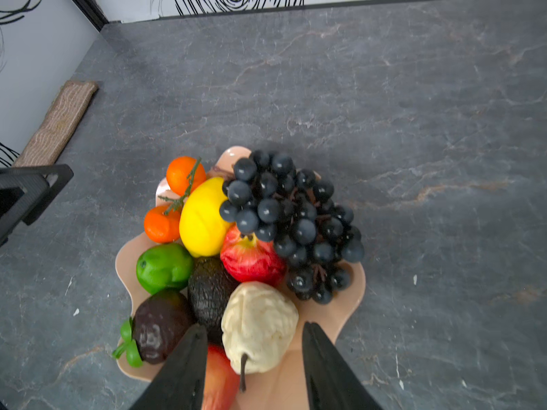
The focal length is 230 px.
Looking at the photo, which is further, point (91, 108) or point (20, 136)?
point (20, 136)

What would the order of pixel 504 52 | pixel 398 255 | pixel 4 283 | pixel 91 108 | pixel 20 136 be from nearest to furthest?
pixel 398 255
pixel 504 52
pixel 4 283
pixel 91 108
pixel 20 136

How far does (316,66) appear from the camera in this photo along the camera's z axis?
0.366m

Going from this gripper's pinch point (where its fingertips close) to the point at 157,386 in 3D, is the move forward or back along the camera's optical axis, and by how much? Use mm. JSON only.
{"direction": "back", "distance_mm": 34}

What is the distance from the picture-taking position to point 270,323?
177mm

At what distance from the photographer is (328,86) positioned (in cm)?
34.9

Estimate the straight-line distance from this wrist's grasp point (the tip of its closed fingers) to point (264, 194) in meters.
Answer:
0.100

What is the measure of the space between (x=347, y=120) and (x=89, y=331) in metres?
0.448

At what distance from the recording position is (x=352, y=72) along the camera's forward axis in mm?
348

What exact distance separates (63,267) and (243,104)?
381 mm

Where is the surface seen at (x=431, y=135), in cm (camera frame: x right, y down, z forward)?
(18.7, -7.8, 29.3)

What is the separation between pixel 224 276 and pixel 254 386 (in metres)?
0.090

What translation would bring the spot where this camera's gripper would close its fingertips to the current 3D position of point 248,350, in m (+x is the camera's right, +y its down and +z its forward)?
(-0.008, 0.047, 0.068)

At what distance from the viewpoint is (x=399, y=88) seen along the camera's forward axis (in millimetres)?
324

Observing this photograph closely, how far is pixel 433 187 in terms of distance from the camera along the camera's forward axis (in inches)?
10.74

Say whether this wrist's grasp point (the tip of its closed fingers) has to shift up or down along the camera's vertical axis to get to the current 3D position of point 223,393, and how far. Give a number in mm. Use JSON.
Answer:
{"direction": "down", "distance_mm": 85}

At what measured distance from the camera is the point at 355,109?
32.6cm

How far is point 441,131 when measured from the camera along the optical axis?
292 mm

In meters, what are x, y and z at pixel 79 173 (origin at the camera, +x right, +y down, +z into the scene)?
(-0.369, -0.056, 0.403)

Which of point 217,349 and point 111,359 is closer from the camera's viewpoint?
point 217,349

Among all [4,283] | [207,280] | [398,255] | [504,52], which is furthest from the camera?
[4,283]

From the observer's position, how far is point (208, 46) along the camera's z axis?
1.451 ft

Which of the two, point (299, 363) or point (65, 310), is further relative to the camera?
point (65, 310)

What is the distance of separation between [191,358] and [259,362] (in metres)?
0.110

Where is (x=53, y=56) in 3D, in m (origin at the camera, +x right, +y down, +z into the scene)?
(-0.558, -0.354, 0.529)

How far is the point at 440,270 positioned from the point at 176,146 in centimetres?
38.5

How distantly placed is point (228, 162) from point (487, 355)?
29.6cm
